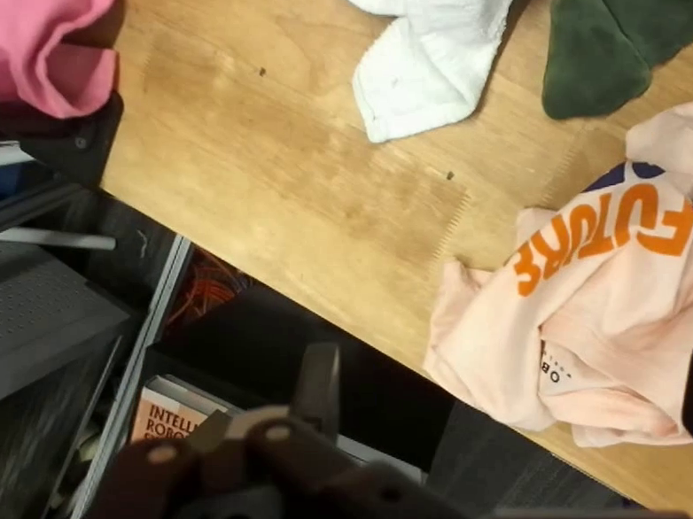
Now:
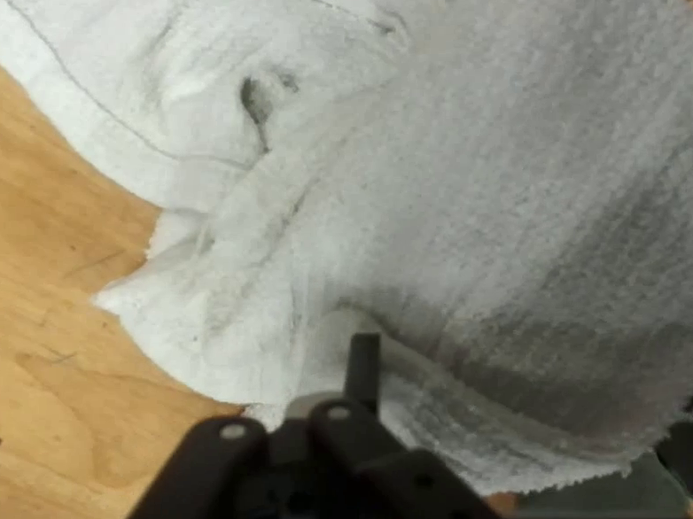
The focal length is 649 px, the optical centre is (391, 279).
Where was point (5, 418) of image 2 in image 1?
[267, 56]
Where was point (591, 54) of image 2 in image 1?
out of view
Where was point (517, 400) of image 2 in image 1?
out of view
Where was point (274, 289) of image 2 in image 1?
out of view
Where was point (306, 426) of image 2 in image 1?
on the gripper
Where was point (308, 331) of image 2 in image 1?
out of view
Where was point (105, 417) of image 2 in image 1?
[316, 51]
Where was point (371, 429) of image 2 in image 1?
on the gripper
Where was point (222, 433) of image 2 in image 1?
on the gripper
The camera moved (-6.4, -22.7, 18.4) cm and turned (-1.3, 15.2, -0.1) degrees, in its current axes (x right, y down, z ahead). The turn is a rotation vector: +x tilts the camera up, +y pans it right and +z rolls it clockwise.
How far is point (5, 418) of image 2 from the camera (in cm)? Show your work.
Same point in image 1: (267, 56)
Lens distortion: small
Without the rotation = (267, 56) rotated by (1.3, -15.2, 0.1) degrees = (73, 17)
Parallax in y = 17 - 418 = -401 px
Pixels from centre = 17 - 279 = -262 px
Depth = (focal length * move down - pixels from centre * move ahead) / parallax = (649 * (-22.7) - (-262) * 18.4) / (-401) = (-14732.3 - (-4820.8)) / (-401) = -9911.5 / (-401) = 24.7 cm
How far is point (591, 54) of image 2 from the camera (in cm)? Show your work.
Same point in image 1: out of view, so can't triangulate
Estimated depth: about 12.7 cm
